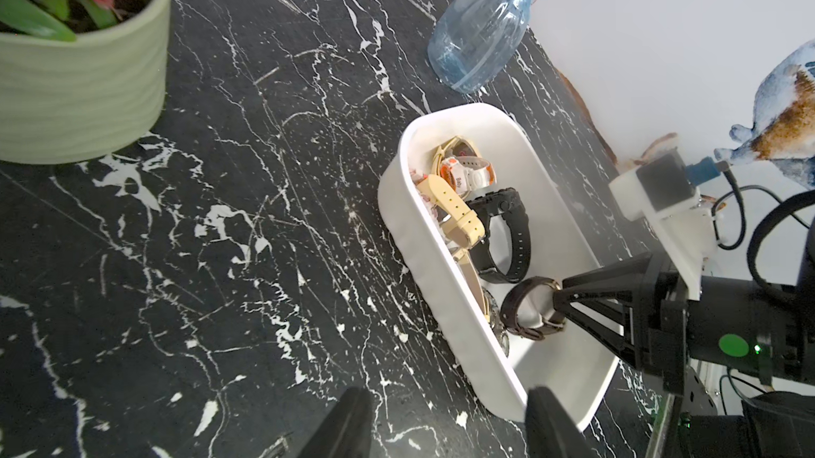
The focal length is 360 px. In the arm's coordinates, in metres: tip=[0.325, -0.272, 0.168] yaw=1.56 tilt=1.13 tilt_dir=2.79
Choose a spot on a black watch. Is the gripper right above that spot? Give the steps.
Black watch: pixel (500, 204)
Going straight down, the gripper lands at: (292, 423)
Gap right in the picture: about 0.126 m
Gap up in the picture: about 0.156 m
Picture right, in the arm's axes = (cos(yaw), sin(yaw)) = (cos(1.56), sin(1.56)) = (0.011, 1.000)
Picture up, in the arm's axes = (-sin(yaw), cos(yaw)) = (-1.000, 0.011)
Move = gap right * picture right + gap up * picture up = 0.126 * (0.011, 1.000) + 0.156 * (-1.000, 0.011) = (-0.155, 0.128) m
Target = tip + move = (0.325, -0.272) + (-0.155, 0.128) = (0.170, -0.144) m
Distance to move = sqrt((-0.155)^2 + 0.128^2) = 0.201 m
Lined up (within 0.02 m)? 0.201 >= 0.02, so no
